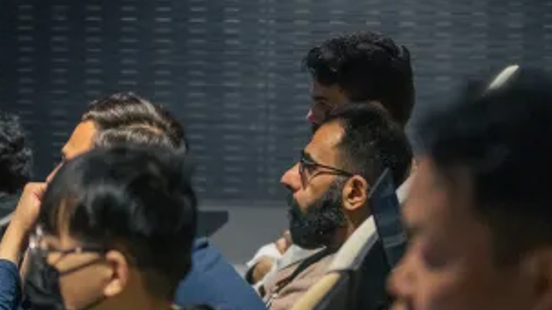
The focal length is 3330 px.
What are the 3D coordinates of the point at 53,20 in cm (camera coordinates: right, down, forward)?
(-78, -47, 1169)

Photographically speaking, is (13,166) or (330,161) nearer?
(330,161)

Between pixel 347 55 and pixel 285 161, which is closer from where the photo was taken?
pixel 347 55

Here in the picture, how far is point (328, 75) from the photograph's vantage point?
8184 millimetres

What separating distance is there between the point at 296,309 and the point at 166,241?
20 centimetres

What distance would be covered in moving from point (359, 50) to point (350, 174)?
5.74ft

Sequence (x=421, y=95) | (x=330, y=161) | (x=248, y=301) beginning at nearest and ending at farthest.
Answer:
(x=248, y=301) → (x=330, y=161) → (x=421, y=95)

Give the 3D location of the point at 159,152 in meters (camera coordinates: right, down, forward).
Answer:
(-0.17, 0.00, 4.75)

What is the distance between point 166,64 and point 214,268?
6.31m

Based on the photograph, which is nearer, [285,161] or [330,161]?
[330,161]

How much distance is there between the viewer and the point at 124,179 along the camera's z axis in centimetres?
457

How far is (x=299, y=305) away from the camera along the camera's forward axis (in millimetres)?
4520

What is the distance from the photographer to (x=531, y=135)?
2.59 metres

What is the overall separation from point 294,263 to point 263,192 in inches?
200

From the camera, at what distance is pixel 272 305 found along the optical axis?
6.26 meters

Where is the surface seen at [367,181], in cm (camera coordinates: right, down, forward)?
(18, 5, 646)

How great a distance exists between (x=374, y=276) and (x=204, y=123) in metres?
6.18

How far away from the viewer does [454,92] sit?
9.43ft

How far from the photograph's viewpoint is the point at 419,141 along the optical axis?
2835 mm

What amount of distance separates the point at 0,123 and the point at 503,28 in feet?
9.76

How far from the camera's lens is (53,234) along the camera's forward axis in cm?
465

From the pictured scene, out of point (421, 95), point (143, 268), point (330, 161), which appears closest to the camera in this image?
point (143, 268)

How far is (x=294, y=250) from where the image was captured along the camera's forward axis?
683 centimetres
